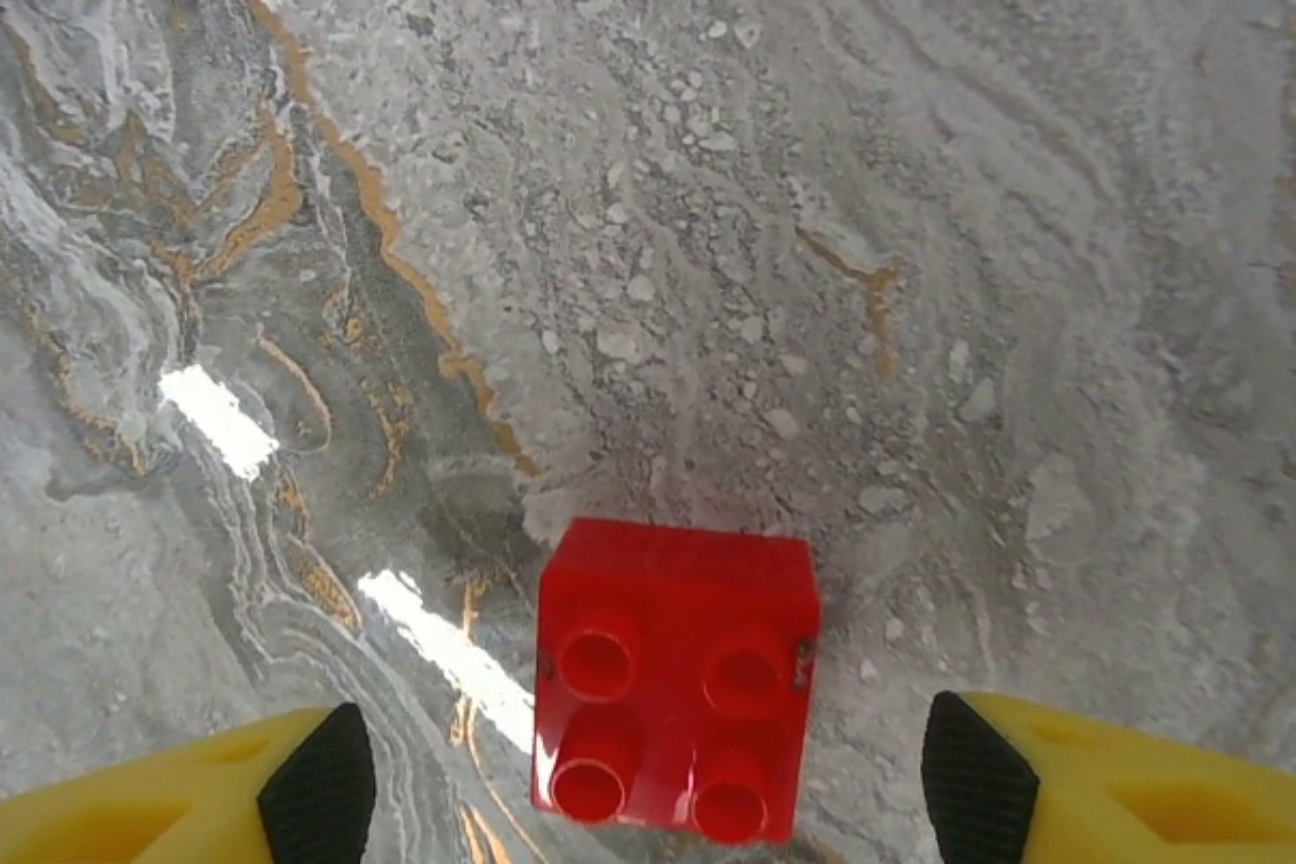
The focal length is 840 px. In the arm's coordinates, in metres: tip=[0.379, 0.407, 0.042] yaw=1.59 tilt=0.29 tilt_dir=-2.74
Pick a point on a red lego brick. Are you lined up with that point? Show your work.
Red lego brick: at (676, 680)
Spot straight below the gripper: (647, 725)
Error right in the picture ~ 0.003 m
Error up in the picture ~ 0.007 m
Picture right, in the arm's axes = (cos(yaw), sin(yaw)) = (cos(1.59), sin(1.59)) = (-0.019, 1.000)
Picture up, in the arm's axes = (-sin(yaw), cos(yaw)) = (-1.000, -0.019)
Move = error right * picture right + error up * picture up = 0.003 * (-0.019, 1.000) + 0.007 * (-1.000, -0.019) = (-0.007, 0.003) m
Goal = tip + move = (0.379, 0.407) + (-0.007, 0.003) = (0.372, 0.410) m
Distance to move = sqrt((-0.007)**2 + 0.003**2) = 0.008 m
Lined up (within 0.02 m)? 0.008 < 0.02, so yes
